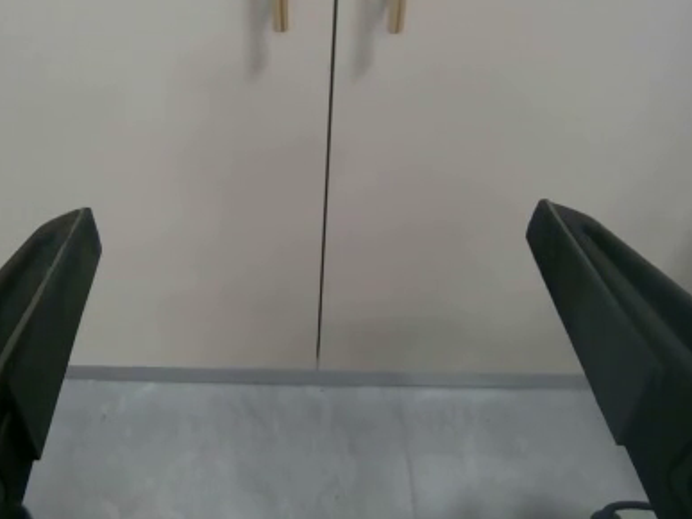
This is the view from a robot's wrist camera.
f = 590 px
By my estimate, point (79, 398) is 0.772 m from the camera.
Measured from the camera, point (485, 423) is 0.814 m away.
Point (369, 263) has a depth from the camera of 0.597 m.
The camera's distance to point (197, 518) is greater than its distance to point (367, 17) by 0.270 m.
Seen from the camera, point (549, 179) lies at a depth of 0.540 m.
